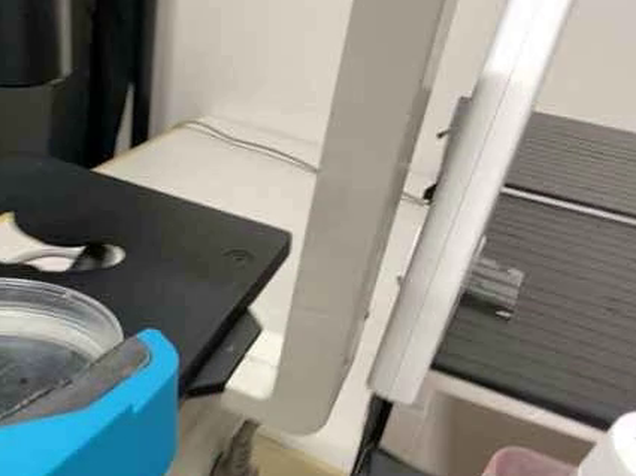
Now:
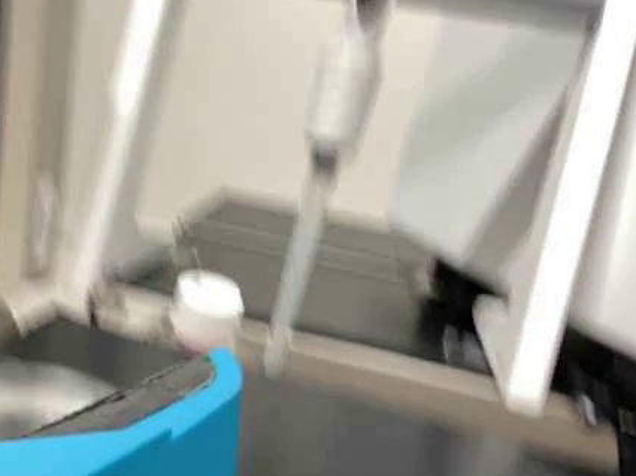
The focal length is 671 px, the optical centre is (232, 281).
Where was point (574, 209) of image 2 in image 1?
out of view
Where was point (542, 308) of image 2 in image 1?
out of view
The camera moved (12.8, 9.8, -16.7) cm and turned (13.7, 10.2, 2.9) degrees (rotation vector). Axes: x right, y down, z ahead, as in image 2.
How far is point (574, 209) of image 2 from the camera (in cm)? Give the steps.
In image 1: out of view, so can't triangulate
Estimated depth: about 39.1 cm
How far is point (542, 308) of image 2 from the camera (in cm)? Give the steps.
In image 1: out of view, so can't triangulate
Estimated depth: about 39.5 cm
